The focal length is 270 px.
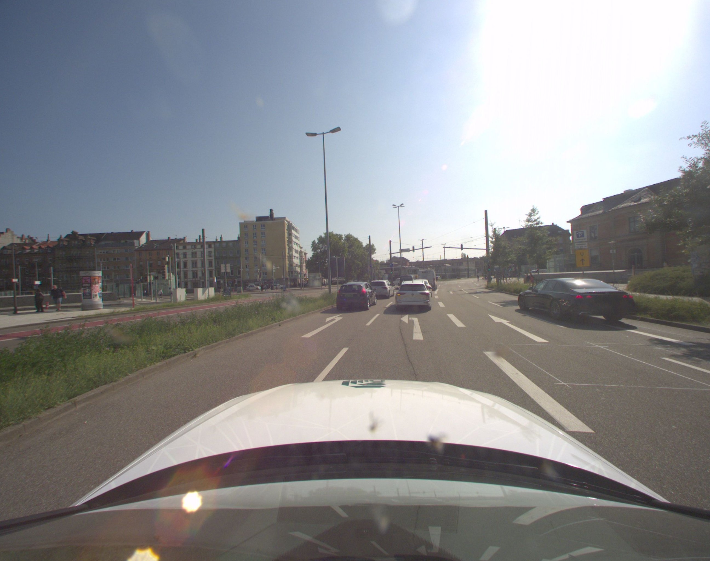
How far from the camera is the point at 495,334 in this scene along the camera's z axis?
23.3ft

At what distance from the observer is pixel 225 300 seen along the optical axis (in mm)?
24399

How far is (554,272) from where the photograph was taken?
133 ft

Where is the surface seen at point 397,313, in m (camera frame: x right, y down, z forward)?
(1.68, 1.52, 11.79)

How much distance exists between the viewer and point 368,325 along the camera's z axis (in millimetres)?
8941

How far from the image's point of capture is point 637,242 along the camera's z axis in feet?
132

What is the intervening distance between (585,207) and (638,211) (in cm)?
5460

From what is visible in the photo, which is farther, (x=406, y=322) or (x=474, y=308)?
(x=474, y=308)

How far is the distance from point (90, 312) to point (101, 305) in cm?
160

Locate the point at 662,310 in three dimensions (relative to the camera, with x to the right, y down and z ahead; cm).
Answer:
(966, 100, 848)

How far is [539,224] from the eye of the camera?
18.7 m

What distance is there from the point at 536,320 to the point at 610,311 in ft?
6.34

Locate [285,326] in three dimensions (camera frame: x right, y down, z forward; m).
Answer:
(-2.53, 1.59, 8.95)

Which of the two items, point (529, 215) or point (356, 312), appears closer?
point (356, 312)

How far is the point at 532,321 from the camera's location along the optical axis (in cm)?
902

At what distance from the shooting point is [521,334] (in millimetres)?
7040

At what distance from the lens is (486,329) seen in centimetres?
778

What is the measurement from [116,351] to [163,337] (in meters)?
0.95

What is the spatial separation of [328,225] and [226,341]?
44.7 feet

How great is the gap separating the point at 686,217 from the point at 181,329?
44.2ft

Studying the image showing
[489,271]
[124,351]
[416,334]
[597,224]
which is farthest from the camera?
[597,224]

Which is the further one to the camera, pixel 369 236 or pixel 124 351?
pixel 369 236

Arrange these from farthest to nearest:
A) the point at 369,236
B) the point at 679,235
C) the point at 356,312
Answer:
the point at 369,236
the point at 356,312
the point at 679,235
